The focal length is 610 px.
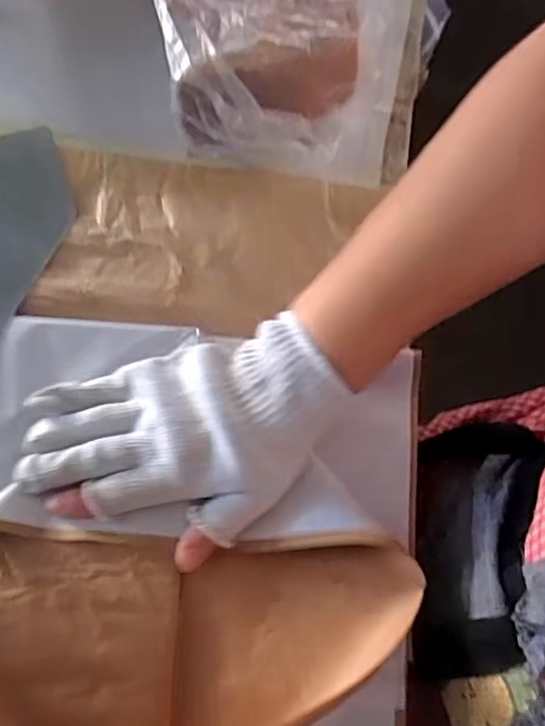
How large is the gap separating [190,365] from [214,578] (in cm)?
12.2

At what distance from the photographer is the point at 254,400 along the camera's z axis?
33.4 centimetres

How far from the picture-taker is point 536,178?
35.4 centimetres

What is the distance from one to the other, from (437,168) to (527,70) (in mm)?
53

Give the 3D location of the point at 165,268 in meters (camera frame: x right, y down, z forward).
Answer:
(-0.071, -0.050, 0.422)

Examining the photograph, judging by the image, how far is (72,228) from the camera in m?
0.431

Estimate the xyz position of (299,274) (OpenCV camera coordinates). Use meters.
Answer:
(0.014, -0.044, 0.417)

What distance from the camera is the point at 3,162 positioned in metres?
0.447

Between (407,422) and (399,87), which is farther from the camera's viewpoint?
(399,87)

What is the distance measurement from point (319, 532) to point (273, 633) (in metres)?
0.064

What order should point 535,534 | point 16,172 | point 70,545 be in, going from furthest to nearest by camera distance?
point 16,172, point 70,545, point 535,534

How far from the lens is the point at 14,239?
419 mm

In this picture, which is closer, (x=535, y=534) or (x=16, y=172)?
(x=535, y=534)

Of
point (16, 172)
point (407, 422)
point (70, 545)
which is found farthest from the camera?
point (16, 172)

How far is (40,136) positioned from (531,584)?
0.415 m

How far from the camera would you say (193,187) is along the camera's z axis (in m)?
0.454

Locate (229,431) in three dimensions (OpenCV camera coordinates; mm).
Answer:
(-24, 42, 325)

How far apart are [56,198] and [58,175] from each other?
1.9 cm

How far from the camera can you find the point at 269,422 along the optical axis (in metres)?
0.329

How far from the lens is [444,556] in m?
0.365

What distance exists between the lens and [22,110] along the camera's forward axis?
472 millimetres

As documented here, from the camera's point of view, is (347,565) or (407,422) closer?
(347,565)

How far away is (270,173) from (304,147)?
0.026 meters
